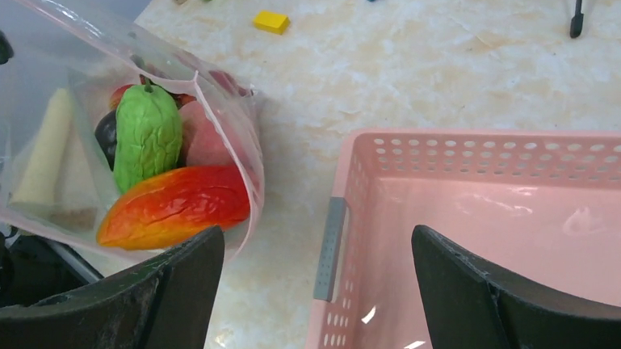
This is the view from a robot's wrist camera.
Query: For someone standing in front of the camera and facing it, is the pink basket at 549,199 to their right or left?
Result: left
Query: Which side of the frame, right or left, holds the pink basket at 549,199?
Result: right
